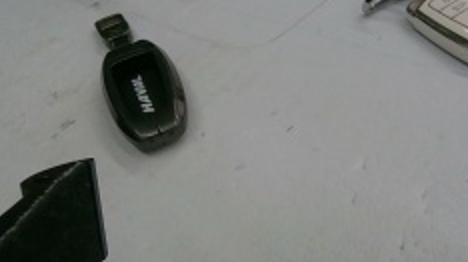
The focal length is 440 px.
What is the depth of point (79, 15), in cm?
33.1
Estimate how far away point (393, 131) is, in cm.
20.3
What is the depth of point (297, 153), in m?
0.202
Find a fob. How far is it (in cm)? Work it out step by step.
Pixel: (143, 85)
Endpoints: (104, 92), (175, 68)
Apparent size = √((175 − 104)² + (92 − 68)²) = 75 px
Physical size ≈ 3.9 cm
Depth = focal length × physical size ÷ apparent size = 440 × 3.9 ÷ 75 = 22.9 cm
